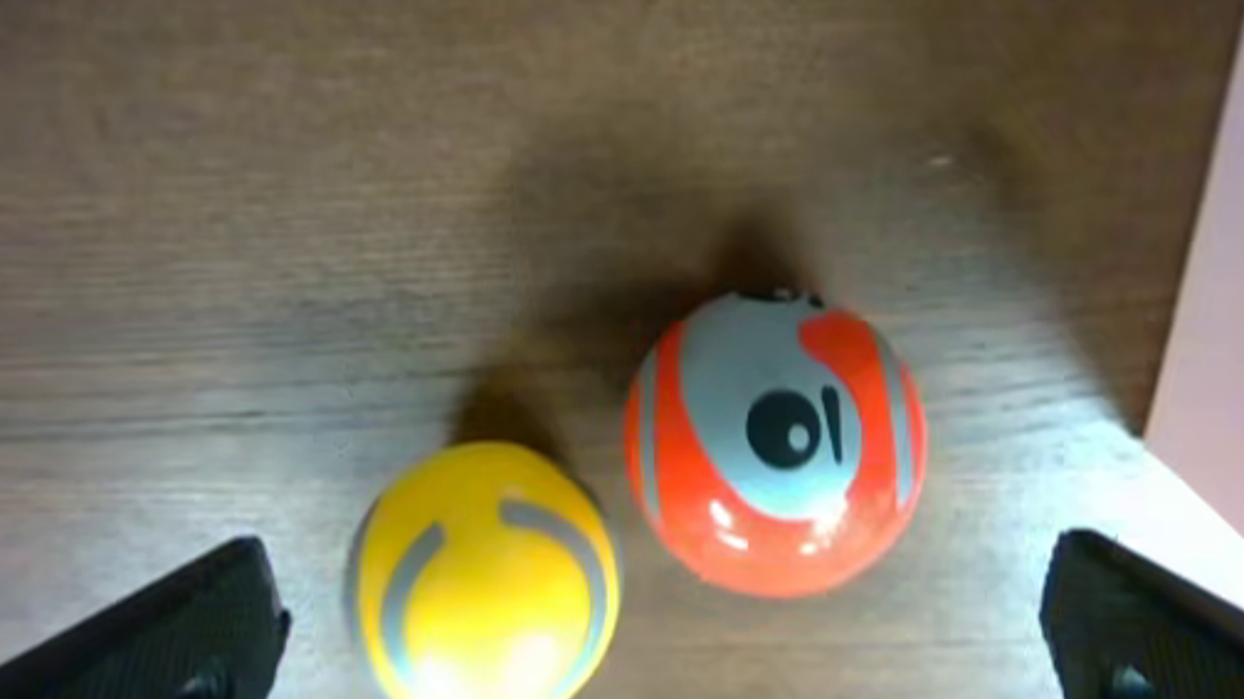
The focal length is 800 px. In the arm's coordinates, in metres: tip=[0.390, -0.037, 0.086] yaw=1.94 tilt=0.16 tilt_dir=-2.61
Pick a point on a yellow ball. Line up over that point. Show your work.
Yellow ball: at (485, 576)
Where the gripper would land: (673, 394)
Offset right in the picture ≈ -0.036 m
Offset up in the picture ≈ -0.038 m
Picture right, in the arm's axes = (cos(yaw), sin(yaw)) = (cos(1.94), sin(1.94)) = (-0.361, 0.933)
Picture up, in the arm's axes = (-sin(yaw), cos(yaw)) = (-0.933, -0.361)
Move = offset right × picture right + offset up × picture up = -0.036 × (-0.361, 0.933) + (-0.038) × (-0.933, -0.361) = (0.048, -0.020) m
New position = tip + move = (0.390, -0.037) + (0.048, -0.020) = (0.438, -0.057) m
Distance to move = √(0.048² + (-0.020)²) = 0.052 m
Lined up already (within 0.02 m)? 0.052 ≥ 0.02, so no
